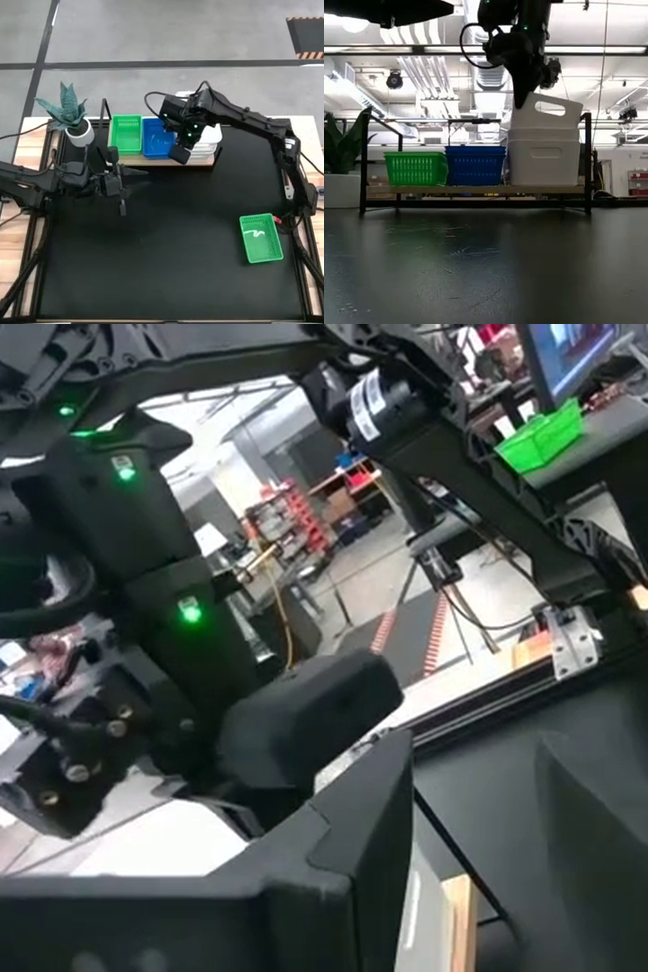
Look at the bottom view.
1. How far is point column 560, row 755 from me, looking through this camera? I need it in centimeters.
That's 8.7 cm.
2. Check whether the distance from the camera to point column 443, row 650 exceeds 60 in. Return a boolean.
true
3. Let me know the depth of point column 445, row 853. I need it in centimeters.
The camera is 51.7 cm from point column 445, row 853.
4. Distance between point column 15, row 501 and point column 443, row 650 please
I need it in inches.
It's about 109.5 in.
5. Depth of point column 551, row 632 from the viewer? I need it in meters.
0.642 m.
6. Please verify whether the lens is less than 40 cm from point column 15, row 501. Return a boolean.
true
